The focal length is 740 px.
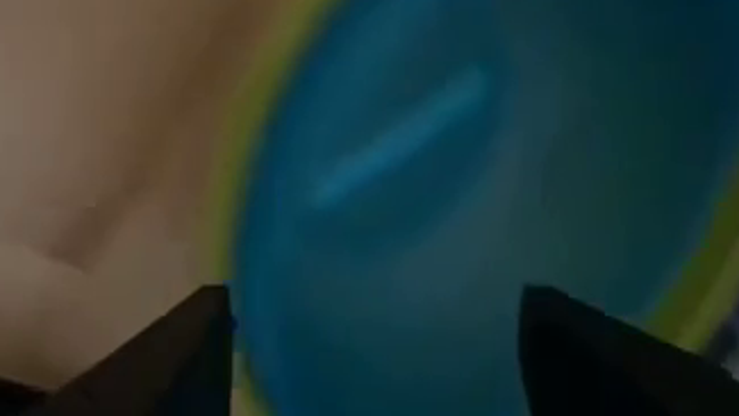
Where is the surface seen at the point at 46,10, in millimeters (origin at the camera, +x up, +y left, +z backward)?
(53, 87, -191)

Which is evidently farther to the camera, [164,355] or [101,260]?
[101,260]

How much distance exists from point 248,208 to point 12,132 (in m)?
0.094

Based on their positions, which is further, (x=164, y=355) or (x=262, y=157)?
(x=262, y=157)

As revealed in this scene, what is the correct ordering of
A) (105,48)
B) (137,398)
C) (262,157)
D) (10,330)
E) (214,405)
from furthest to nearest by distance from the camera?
(10,330)
(105,48)
(262,157)
(214,405)
(137,398)

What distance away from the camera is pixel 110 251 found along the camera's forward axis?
22.9 cm

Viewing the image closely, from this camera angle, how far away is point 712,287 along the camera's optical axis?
0.768ft

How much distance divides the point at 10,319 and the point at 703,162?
214 millimetres

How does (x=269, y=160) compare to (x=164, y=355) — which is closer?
(x=164, y=355)

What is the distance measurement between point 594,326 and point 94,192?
17.0 centimetres

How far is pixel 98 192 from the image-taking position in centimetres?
21.9

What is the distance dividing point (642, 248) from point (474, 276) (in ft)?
0.173

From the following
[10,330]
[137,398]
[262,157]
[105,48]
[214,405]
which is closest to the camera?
[137,398]

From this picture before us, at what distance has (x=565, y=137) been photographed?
21.7 cm

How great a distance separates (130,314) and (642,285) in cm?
16.3

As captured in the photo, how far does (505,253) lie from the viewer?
22.2cm

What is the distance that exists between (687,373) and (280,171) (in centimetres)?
9.2

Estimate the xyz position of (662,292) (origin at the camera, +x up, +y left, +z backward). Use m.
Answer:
(-0.026, -0.089, -0.232)

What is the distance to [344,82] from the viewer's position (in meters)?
0.150

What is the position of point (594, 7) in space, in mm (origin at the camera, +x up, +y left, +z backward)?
(53, -59, -196)

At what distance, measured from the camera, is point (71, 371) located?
0.240 metres

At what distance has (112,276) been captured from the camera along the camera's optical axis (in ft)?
0.763

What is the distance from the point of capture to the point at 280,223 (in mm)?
158
